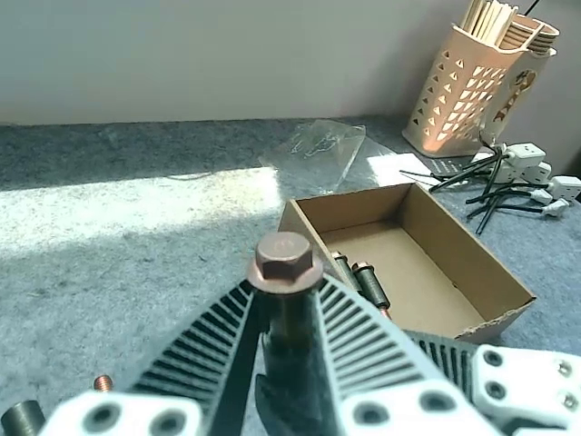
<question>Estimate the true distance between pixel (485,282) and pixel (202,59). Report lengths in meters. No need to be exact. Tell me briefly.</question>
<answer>About 0.36 m apart.</answer>
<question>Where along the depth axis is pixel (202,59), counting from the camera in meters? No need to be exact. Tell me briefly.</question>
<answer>Around 0.45 m.</answer>
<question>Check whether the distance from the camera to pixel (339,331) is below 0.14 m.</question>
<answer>yes</answer>
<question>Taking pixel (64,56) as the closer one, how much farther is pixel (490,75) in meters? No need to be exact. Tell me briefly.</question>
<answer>That's about 0.13 m.</answer>
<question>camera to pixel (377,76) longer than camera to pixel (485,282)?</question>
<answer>yes</answer>
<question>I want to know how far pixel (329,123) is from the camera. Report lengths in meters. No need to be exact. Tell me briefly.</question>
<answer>0.51 m from the camera.</answer>
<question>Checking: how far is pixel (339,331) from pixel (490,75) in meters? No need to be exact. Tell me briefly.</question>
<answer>~0.53 m</answer>
